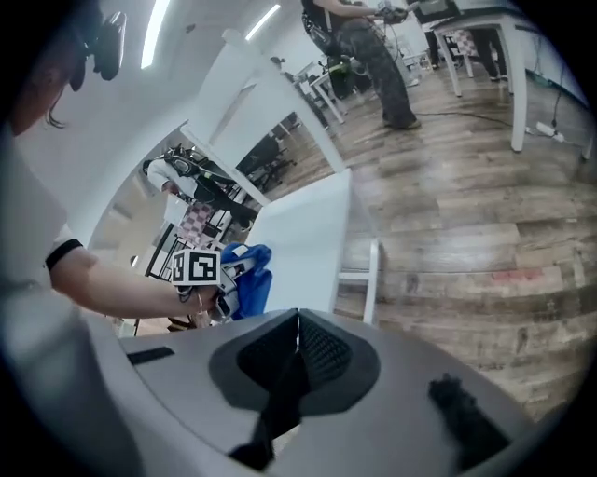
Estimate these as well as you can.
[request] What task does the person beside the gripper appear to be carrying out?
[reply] Handling a cloth on a chair
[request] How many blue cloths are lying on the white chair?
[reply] One
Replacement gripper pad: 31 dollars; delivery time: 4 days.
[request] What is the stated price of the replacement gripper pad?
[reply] 31 dollars
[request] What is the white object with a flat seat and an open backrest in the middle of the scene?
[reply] It is a white chair.
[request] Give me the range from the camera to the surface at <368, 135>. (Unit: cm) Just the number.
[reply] 114.9
